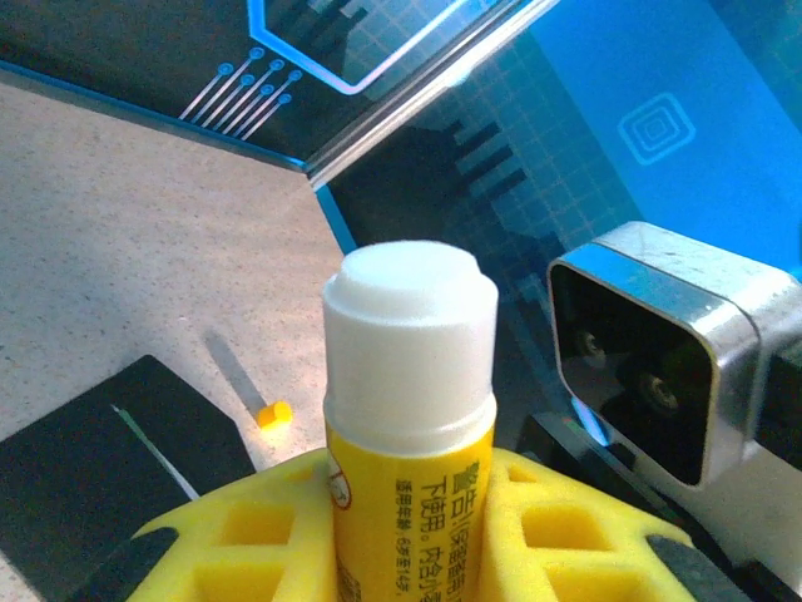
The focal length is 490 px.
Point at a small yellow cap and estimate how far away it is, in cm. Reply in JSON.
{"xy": [277, 414], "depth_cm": 47.7}
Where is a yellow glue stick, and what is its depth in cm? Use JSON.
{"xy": [410, 306], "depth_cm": 5.7}
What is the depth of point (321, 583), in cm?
6.2
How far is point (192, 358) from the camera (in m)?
0.456
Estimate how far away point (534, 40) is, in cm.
71.5
